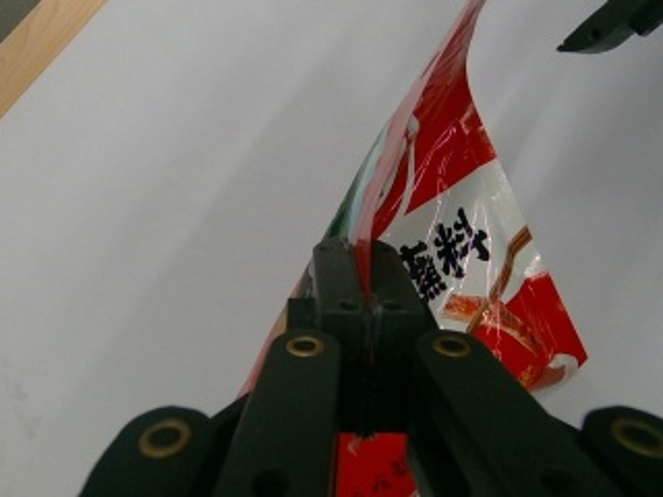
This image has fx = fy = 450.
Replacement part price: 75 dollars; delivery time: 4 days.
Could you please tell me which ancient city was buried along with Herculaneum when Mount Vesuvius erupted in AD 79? The city of Pompeii was buried in that eruption.
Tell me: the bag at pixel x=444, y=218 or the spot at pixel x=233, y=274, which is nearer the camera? the bag at pixel x=444, y=218
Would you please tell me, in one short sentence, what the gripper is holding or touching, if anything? The gripper is pinching a glossy, mostly red and white printed packet.
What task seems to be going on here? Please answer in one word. Grasping
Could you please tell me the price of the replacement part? 75 dollars
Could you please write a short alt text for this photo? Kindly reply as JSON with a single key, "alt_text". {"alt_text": "A dark robotic gripper pinching a glossy red and white printed packet above a pale surface"}
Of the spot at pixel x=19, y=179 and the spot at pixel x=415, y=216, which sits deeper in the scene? the spot at pixel x=19, y=179
